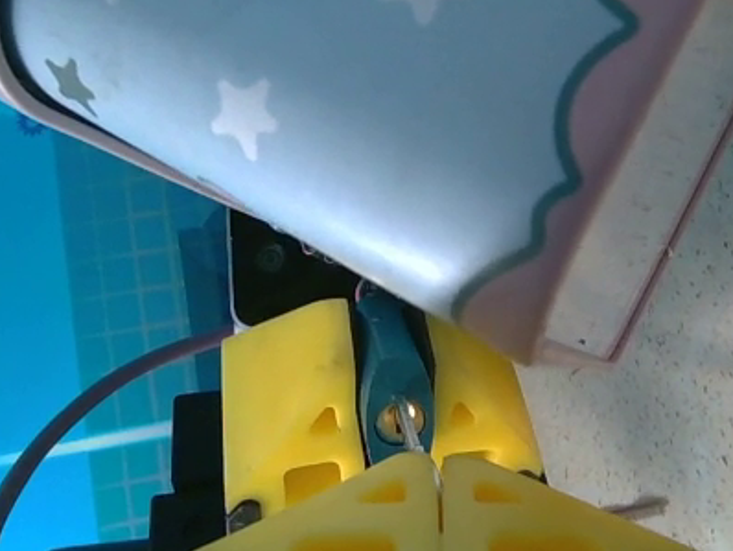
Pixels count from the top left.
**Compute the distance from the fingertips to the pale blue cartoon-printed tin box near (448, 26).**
About 63 mm straight-line.

